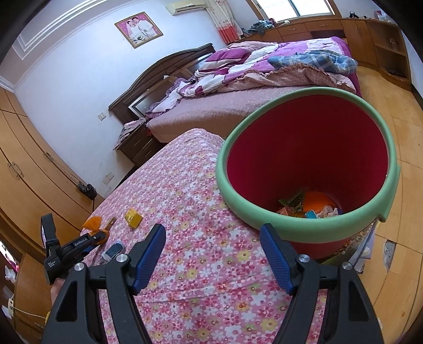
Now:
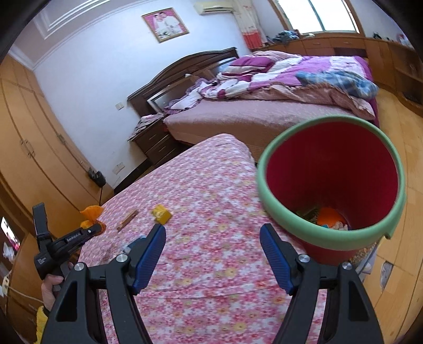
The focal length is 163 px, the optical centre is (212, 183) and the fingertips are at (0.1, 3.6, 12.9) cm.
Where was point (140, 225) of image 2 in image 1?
[117, 231]
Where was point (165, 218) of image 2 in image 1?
[135, 221]
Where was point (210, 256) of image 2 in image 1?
[173, 256]
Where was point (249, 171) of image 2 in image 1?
[214, 162]
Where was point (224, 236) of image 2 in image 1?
[186, 235]
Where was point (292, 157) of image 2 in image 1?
[262, 141]
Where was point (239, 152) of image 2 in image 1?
[207, 144]
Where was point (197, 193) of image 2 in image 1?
[164, 193]
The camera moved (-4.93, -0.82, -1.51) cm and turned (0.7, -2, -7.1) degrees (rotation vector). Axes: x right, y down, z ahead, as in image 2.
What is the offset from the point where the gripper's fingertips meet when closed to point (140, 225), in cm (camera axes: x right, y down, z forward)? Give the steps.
In image 1: (117, 231)
Lens distortion: too large to triangulate
Depth by eye ~ 31.7 cm
Right of the camera ~ -15.4 cm
Down from the camera ~ 8.9 cm
From the fingertips = (right, down, depth) - fingertips = (-15.4, 8.9, 31.7) - (0.1, 3.6, 12.9) = (-15.5, 5.3, 18.8) cm
Between the fingers? no
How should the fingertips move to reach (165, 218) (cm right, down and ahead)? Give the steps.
In image 1: (135, 221)
Lens distortion: too large to triangulate
Depth by eye ~ 28.1 cm
Right of the camera ~ -8.5 cm
Down from the camera ~ 6.2 cm
From the fingertips = (right, down, depth) - fingertips = (-8.5, 6.2, 28.1) - (0.1, 3.6, 12.9) = (-8.6, 2.6, 15.2) cm
Between the fingers? no
